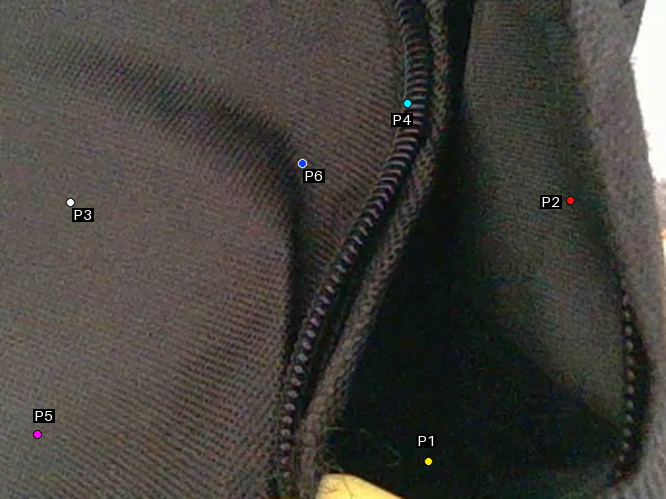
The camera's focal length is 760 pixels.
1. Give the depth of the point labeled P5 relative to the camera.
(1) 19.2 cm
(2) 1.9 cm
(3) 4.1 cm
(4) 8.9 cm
1
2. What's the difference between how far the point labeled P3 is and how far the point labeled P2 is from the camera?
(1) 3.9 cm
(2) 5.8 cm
2
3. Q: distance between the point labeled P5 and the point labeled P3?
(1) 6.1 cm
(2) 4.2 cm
1
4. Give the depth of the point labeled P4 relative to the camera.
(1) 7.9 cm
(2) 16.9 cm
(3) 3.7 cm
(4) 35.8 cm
2
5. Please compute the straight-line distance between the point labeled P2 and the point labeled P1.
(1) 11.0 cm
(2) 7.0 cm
2
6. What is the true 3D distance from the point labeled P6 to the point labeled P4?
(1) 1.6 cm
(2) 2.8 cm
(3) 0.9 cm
2
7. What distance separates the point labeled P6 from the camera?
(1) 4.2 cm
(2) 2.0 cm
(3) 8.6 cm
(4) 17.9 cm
4
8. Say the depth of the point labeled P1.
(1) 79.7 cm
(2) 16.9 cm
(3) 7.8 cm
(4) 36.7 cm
2
